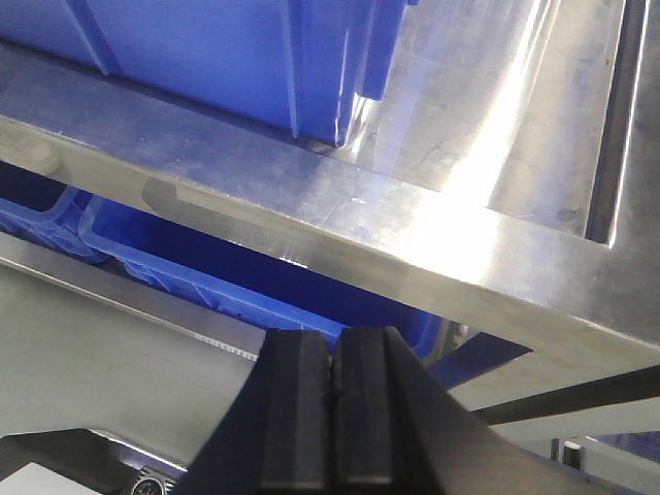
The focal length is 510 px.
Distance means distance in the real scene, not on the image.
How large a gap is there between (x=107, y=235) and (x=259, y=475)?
1.909ft

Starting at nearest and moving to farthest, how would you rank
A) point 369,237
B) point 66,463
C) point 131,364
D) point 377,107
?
point 369,237
point 377,107
point 66,463
point 131,364

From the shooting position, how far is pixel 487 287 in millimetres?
210

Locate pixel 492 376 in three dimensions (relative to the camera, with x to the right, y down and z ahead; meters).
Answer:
(0.098, 0.089, 0.317)

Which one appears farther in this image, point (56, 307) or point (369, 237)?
point (56, 307)

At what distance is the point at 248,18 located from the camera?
195 millimetres

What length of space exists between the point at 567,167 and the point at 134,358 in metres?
1.002

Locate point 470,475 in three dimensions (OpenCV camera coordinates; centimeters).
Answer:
(1.7, 3.1, 6.6)

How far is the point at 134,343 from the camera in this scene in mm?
1065

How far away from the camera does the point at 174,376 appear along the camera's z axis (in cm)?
103.1

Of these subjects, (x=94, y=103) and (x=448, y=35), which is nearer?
(x=94, y=103)

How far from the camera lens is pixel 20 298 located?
3.620ft

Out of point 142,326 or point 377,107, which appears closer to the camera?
point 377,107

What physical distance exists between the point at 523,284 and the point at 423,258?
41 millimetres

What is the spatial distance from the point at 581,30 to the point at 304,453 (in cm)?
29.4

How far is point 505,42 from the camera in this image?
0.284 metres

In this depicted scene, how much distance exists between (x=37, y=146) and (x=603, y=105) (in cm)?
28.6

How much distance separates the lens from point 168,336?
106.7cm

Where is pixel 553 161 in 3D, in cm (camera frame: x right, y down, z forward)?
(10.8, -3.6, 25.2)

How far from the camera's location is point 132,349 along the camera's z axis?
1.060m

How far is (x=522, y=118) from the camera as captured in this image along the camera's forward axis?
263 mm

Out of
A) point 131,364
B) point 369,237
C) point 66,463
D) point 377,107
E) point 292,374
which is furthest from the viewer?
point 131,364

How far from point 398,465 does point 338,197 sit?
0.523ft
